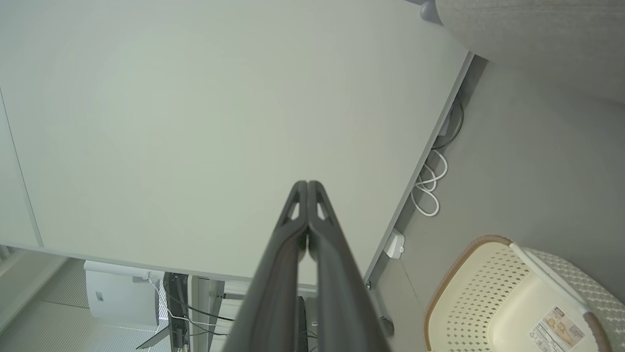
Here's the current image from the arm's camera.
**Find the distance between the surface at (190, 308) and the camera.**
approximately 96.6 cm

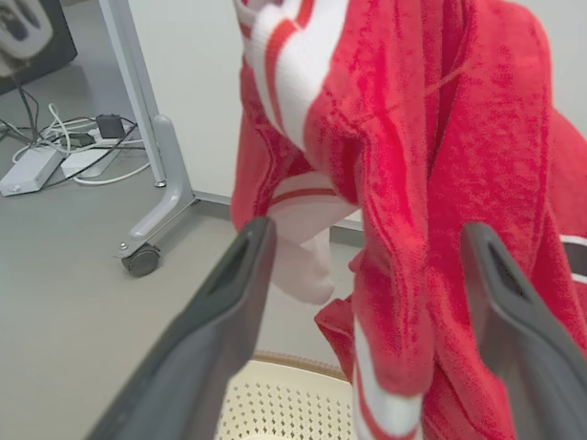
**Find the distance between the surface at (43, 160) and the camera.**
approximately 126.4 cm

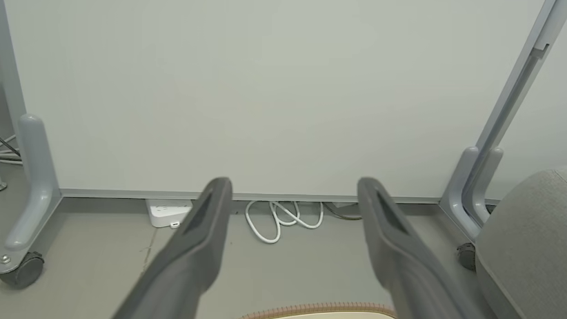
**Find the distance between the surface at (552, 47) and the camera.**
approximately 68.9 cm

